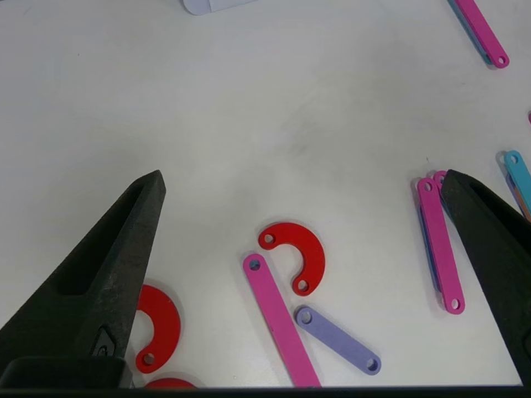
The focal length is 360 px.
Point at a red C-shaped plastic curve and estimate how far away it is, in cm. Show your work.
Position in the image: (156, 304)
Edge pixels: (157, 369), (159, 290)
Size in pixels = sqrt((159 - 157)**2 + (369 - 290)**2) = 79 px
Real size ~ 6.0 cm
Depth = focal length * real size / size in pixels = 360 * 6.0 / 79 = 27.3 cm
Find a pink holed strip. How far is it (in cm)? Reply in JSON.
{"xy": [269, 299], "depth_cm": 30.0}
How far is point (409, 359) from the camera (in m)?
0.319
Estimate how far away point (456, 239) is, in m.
0.354
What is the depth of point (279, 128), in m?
0.345
